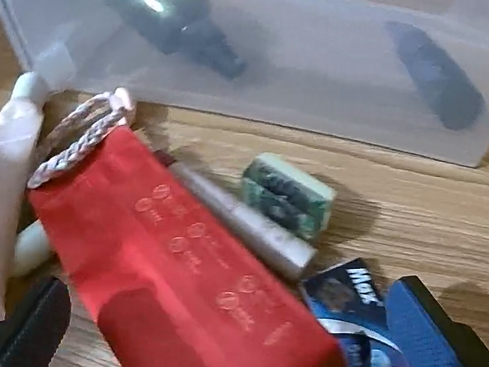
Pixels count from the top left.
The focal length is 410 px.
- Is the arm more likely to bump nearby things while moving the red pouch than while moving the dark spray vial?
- yes
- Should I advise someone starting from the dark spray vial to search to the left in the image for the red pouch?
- yes
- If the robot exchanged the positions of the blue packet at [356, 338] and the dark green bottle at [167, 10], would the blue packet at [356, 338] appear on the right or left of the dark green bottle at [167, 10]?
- left
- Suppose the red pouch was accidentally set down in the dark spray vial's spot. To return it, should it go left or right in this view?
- left
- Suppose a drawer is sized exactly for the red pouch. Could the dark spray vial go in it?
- yes
